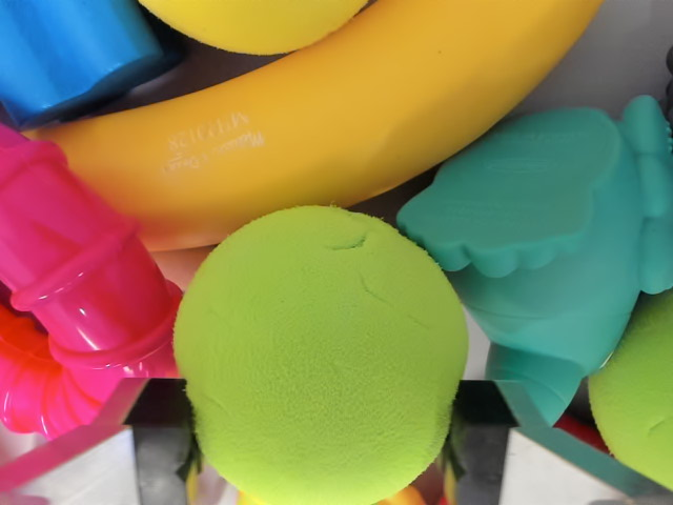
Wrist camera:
- From where this photo was taken, how far away is the point at (190,185)?
a) 0.113 meters
b) 0.066 meters
- a
- Of the point at (517,161) and the point at (236,335), which has the smaller depth?
a) the point at (517,161)
b) the point at (236,335)
- b
- What's the camera depth reading for the point at (543,236)?
a) 0.185 meters
b) 0.098 meters
- b
- Estimate how far the point at (236,335) lies from the point at (517,161) in the physical scene.
a) 0.032 meters
b) 0.152 meters
c) 0.070 meters
d) 0.014 meters
- c
- From this vantage point, how far off is the point at (220,125)?
a) 0.111 meters
b) 0.066 meters
- a
- Depth-wise, which is further back, the point at (253,368) or the point at (503,314)?
a) the point at (503,314)
b) the point at (253,368)
- a
